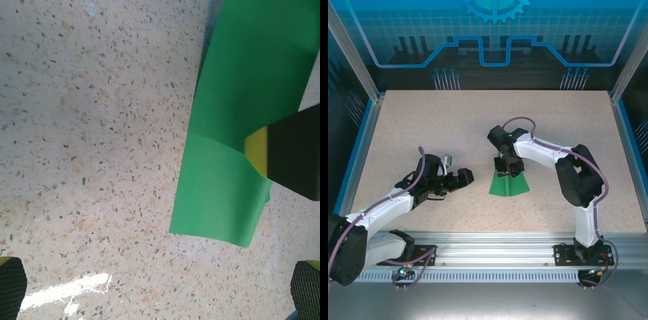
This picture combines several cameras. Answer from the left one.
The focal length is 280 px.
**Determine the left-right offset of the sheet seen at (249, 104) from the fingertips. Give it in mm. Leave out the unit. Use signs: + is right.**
+73

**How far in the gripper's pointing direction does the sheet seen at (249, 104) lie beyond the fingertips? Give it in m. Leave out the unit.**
0.162

